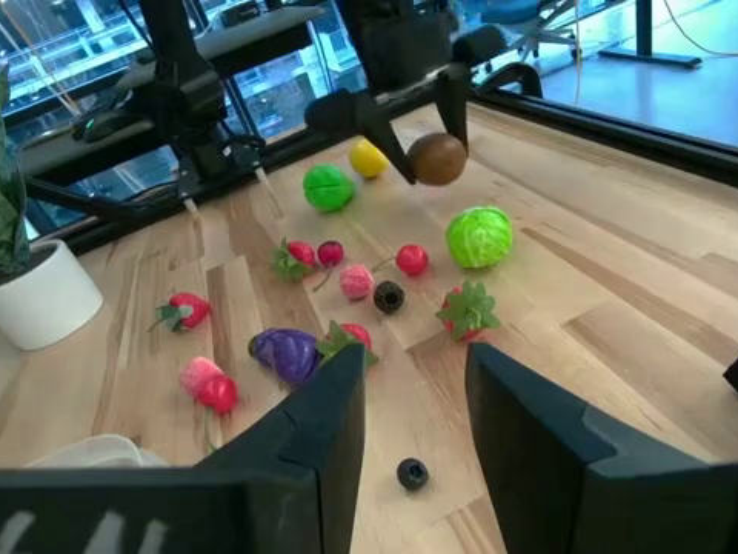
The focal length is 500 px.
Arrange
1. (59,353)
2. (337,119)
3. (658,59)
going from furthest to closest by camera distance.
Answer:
(658,59), (59,353), (337,119)

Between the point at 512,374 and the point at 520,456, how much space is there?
0.053 feet

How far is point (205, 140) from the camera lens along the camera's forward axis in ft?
2.273

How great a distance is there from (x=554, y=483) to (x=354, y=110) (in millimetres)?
397

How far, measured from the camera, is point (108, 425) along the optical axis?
0.371 m

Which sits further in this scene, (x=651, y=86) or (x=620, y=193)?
(x=651, y=86)

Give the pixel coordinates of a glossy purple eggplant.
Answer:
(286, 353)

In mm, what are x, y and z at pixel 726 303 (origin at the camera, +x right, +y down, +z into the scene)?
(204, 15, 281)

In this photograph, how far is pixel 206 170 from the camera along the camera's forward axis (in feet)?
2.343

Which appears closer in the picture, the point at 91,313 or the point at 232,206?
the point at 91,313

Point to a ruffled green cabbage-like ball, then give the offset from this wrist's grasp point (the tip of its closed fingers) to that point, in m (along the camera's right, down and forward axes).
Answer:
(478,239), offset (0.067, -0.046, 0.252)

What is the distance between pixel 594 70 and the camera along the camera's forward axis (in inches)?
117.16

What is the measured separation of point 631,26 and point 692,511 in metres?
3.959

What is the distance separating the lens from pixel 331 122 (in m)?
0.437

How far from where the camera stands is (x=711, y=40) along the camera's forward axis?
8.943 ft

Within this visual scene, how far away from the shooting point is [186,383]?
1.160 feet

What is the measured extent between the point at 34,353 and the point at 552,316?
0.489 m

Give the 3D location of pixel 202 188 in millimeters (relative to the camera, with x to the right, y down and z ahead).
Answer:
(-233, -123, 703)

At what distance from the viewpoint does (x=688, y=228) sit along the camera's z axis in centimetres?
34.4
